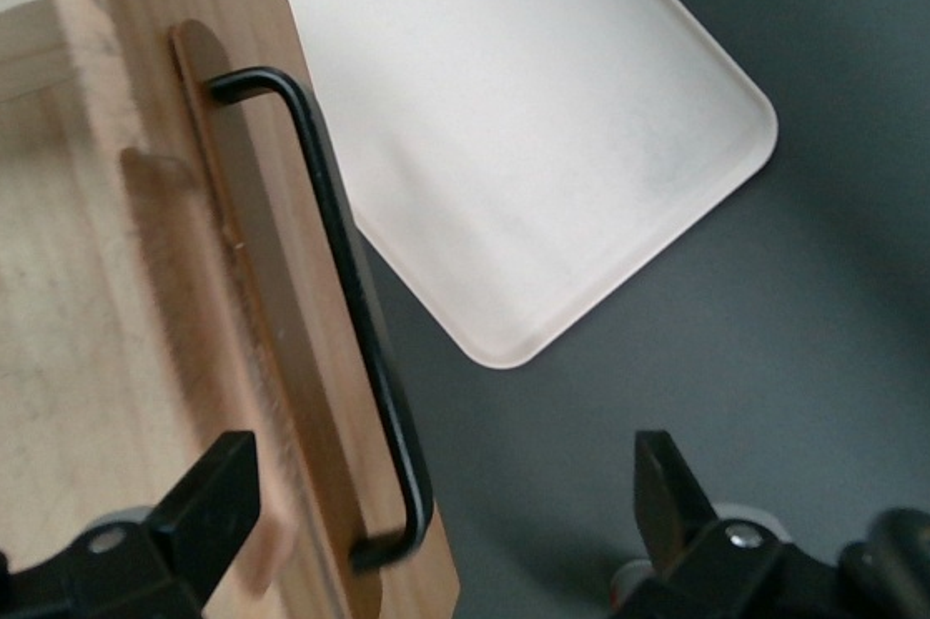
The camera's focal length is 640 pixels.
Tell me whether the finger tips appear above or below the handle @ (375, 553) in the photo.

The finger tips appear above the handle @ (375, 553) in the photo.

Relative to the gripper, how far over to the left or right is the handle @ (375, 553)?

It's 2.4 centimetres to the left.

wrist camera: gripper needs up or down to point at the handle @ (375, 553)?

The gripper should go down.

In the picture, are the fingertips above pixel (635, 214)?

No.

